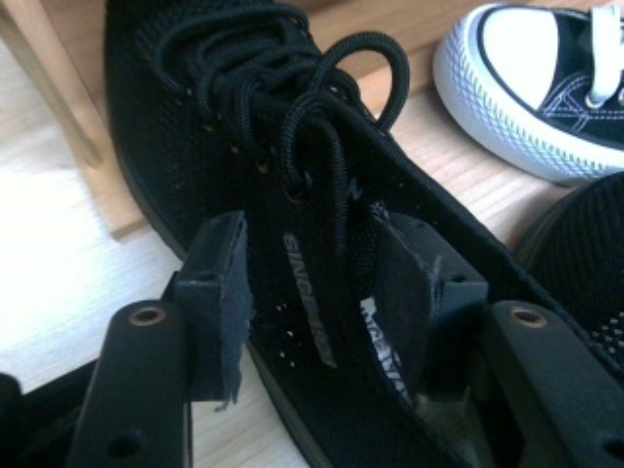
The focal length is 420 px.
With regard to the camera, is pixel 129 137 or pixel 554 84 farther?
pixel 554 84

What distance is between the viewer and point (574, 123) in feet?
0.726

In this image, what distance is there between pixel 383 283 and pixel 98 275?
0.151 meters

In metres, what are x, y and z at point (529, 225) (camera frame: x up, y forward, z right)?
(0.005, 0.239, 0.116)

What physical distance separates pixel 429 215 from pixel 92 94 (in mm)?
200

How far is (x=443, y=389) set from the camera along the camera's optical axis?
83mm

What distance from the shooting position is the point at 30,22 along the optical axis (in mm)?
228

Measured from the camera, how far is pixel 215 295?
0.074 meters

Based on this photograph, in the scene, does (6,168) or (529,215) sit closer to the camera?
(6,168)

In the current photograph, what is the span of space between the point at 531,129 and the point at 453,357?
17.9cm

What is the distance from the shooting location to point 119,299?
0.192m

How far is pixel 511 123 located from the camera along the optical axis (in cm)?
22.2

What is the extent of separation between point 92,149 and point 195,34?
0.084 meters

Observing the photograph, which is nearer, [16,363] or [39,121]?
[16,363]

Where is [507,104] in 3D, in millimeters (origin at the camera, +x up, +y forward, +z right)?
(64, 218, 96)

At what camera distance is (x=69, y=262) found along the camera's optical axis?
19.4 cm

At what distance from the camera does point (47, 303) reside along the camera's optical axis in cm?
18.5

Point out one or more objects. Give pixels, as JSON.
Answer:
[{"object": "black mesh shoe", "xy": [289, 195]}]
